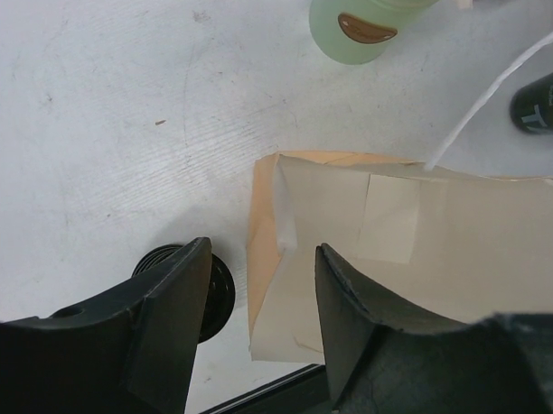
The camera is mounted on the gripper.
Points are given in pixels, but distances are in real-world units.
How much is the distance from point x=213, y=168 to point x=137, y=265? Use a full sentence.
=> The distance of point x=213, y=168 from point x=137, y=265 is about 0.138 metres.
What distance is point x=179, y=203 from the camera at? Use a full sentence.
=> Point x=179, y=203 lies at roughly 0.419 metres from the camera.
How far away does point x=480, y=7 sit from the point where this was shot? Use a full sentence.
=> Looking through the camera, point x=480, y=7 is about 0.439 metres away.
what's the real distance point x=190, y=297 to point x=179, y=203
Tell me briefly.
=> Straight-line distance, point x=190, y=297 to point x=179, y=203: 0.316 metres.
Work out how far point x=285, y=31 is from the camera's viewpoint. Use a full sentence.
=> Point x=285, y=31 has a depth from the camera of 0.418 metres.
Depth to point x=190, y=297, please. Use a full sentence.
=> Point x=190, y=297 is at a depth of 0.118 metres.
